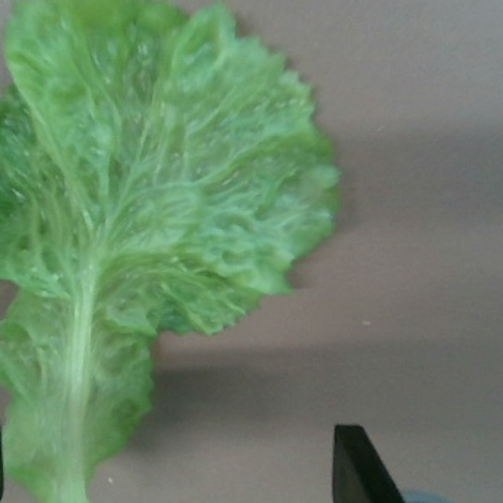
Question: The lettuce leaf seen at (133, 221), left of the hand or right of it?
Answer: left

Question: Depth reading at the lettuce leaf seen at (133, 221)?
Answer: 17.1 centimeters

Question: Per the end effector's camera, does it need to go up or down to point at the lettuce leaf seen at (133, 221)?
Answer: up

